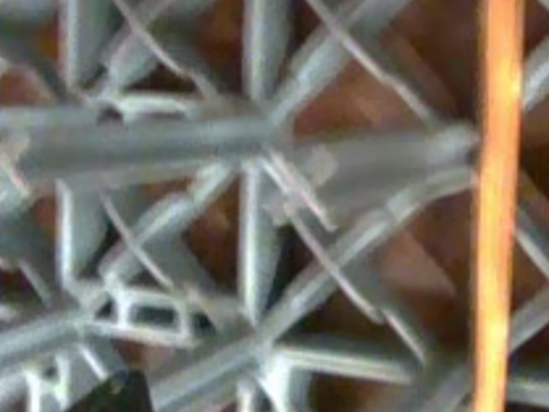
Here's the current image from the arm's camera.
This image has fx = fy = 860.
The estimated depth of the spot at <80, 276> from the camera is 24.2 centimeters.
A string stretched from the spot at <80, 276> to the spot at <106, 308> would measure 1.1 centimeters.
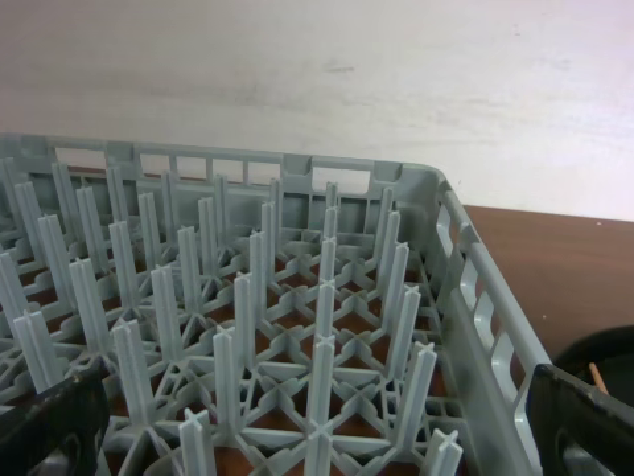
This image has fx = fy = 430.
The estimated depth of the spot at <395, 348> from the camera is 29.1 centimeters.
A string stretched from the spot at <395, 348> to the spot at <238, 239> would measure 23.2 centimeters.
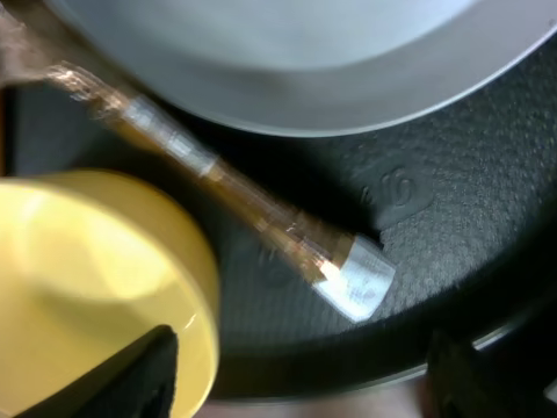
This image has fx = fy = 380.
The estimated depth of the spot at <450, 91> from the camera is 11.6 centimeters.
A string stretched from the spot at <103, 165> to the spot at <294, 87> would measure 8.9 centimeters.
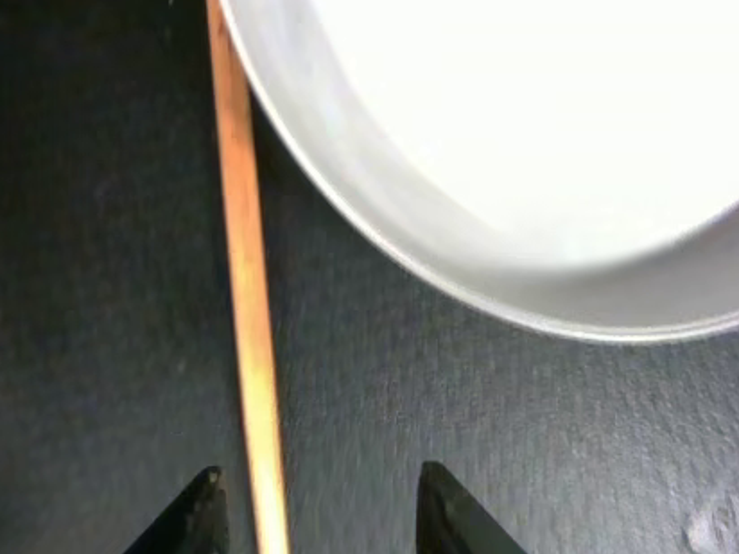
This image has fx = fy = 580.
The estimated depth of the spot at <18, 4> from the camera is 12.4 centimeters.
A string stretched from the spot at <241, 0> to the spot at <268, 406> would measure 8.9 centimeters.
